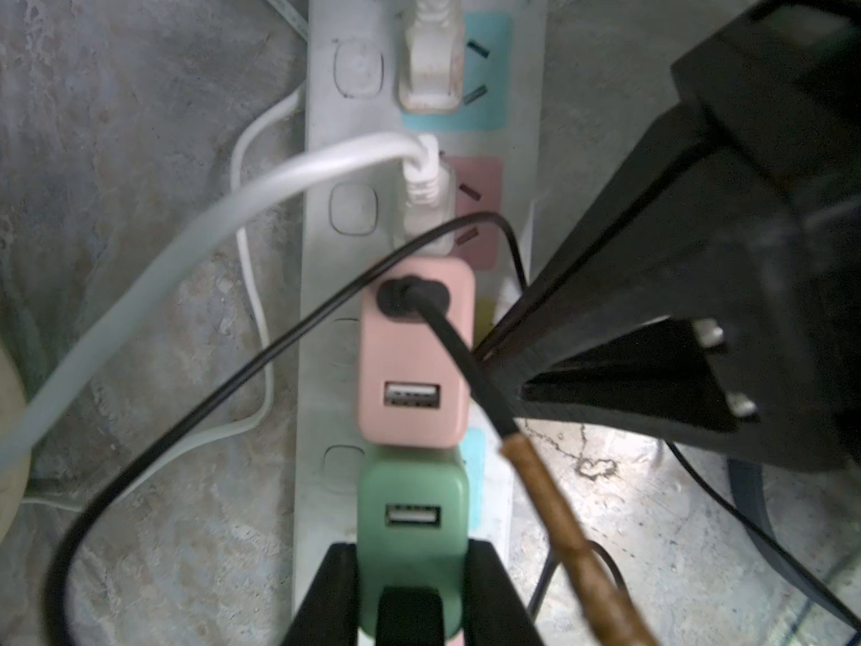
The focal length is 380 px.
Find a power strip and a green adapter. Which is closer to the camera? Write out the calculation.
Power strip: at (486, 135), depth ≈ 12.9 cm
Green adapter: at (414, 484), depth ≈ 7.8 cm
Compare the depths: 7.8 < 12.9
Closer to the camera: green adapter
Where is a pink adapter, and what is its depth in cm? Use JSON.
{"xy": [414, 389], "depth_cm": 8.5}
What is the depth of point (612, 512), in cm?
16.0
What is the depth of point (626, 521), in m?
0.160
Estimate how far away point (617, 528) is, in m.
0.160
